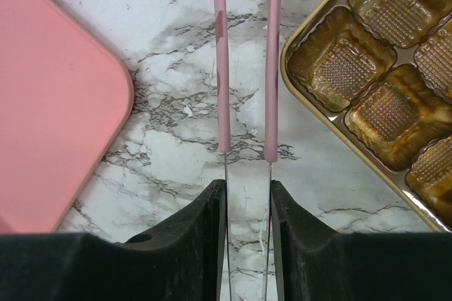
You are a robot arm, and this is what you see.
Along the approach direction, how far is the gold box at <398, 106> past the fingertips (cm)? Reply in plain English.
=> In the pointing direction, the distance still to close between the jaws and the gold box at <398, 106> is 5.4 centimeters.
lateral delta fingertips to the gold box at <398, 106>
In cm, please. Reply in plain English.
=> The left/right gap between the gripper fingers and the gold box at <398, 106> measures 9.6 centimeters right.
